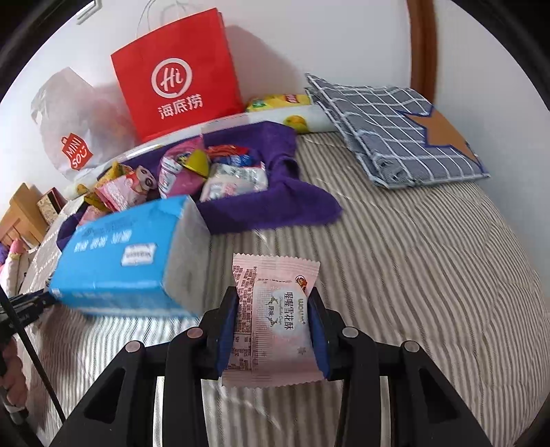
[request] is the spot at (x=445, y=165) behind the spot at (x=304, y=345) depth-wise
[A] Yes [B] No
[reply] [A] Yes
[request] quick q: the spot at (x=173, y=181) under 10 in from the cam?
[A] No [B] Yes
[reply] [B] Yes
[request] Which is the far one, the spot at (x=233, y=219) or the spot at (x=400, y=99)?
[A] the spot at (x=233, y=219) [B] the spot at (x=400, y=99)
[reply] [B] the spot at (x=400, y=99)
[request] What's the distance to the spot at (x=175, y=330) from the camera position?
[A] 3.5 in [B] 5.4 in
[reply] [B] 5.4 in
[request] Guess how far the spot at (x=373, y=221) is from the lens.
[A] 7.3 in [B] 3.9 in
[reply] [A] 7.3 in
